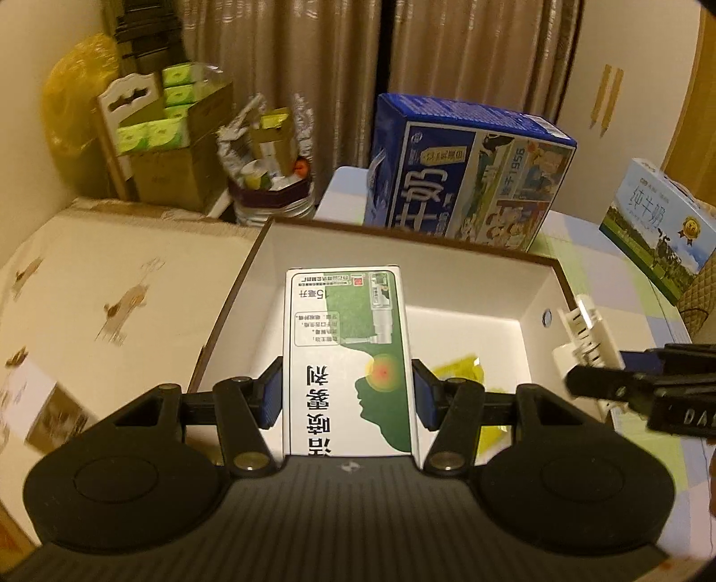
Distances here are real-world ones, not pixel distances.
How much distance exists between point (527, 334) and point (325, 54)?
145.1 cm

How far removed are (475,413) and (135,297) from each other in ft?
2.967

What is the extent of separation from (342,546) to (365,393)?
0.091 metres

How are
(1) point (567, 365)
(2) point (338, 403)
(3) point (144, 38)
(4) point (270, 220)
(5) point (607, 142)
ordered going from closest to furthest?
(2) point (338, 403), (1) point (567, 365), (4) point (270, 220), (5) point (607, 142), (3) point (144, 38)

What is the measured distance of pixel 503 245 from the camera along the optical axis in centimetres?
50.0

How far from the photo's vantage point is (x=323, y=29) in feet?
3.839

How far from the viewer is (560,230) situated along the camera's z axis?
0.609m

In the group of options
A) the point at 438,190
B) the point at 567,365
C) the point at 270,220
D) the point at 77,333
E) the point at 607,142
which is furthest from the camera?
the point at 607,142

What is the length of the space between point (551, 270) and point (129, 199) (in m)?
1.327

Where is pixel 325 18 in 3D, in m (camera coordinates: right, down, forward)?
(-0.108, -1.173, 1.130)

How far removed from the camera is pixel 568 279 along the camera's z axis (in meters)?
0.500

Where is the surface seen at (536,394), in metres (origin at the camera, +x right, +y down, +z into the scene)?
(0.056, 0.033, 0.085)

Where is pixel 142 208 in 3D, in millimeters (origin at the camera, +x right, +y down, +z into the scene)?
(-753, -272, 1019)

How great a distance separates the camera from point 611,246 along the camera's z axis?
59.4cm

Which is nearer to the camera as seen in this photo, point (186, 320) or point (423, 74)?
point (186, 320)

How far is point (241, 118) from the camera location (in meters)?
0.973

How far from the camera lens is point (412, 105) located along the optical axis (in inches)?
13.38

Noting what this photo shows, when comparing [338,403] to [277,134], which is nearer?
[338,403]

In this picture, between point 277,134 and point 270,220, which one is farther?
point 277,134

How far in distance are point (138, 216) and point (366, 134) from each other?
104.9 cm

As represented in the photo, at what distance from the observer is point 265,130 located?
37.64 inches

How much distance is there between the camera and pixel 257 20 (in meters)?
1.144

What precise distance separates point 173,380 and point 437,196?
61.1cm
